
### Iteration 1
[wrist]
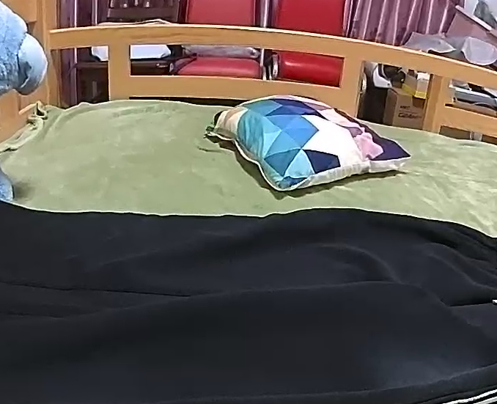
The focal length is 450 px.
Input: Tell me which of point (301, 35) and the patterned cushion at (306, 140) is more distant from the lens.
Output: point (301, 35)
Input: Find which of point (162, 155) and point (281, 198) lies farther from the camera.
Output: point (162, 155)
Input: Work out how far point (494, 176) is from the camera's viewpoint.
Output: 43.3 in

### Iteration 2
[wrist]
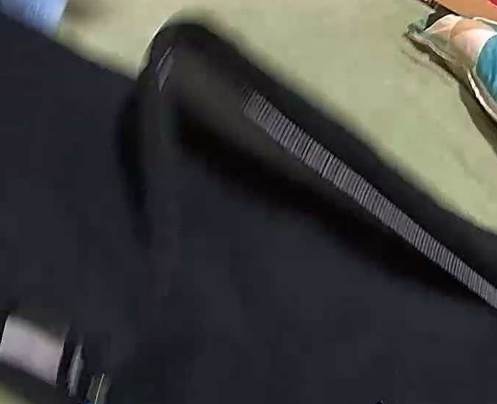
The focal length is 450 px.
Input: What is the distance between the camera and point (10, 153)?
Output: 8.4 in

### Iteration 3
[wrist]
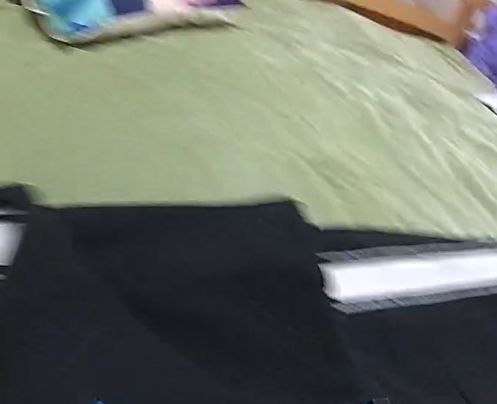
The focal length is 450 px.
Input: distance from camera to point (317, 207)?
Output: 17.2 in

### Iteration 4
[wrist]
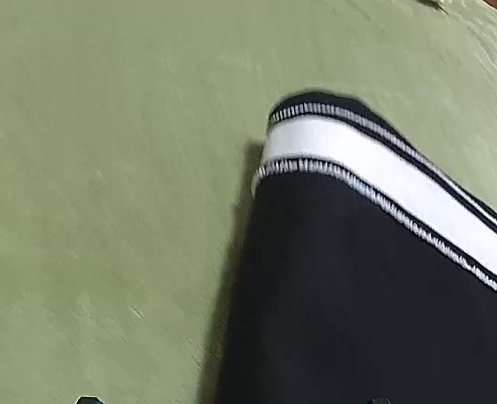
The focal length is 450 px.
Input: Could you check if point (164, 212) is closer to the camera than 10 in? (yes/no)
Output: yes
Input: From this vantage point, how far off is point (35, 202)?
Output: 7.0 in
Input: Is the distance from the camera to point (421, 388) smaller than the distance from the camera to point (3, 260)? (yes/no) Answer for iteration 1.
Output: yes
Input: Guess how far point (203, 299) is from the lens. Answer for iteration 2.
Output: 7.5 in
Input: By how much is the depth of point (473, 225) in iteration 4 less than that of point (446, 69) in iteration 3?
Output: 37.6 in
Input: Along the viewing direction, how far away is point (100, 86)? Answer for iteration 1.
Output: 77.7 in
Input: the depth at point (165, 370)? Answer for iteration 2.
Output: 6.5 in
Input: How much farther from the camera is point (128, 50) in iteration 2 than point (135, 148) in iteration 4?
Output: 4.7 in
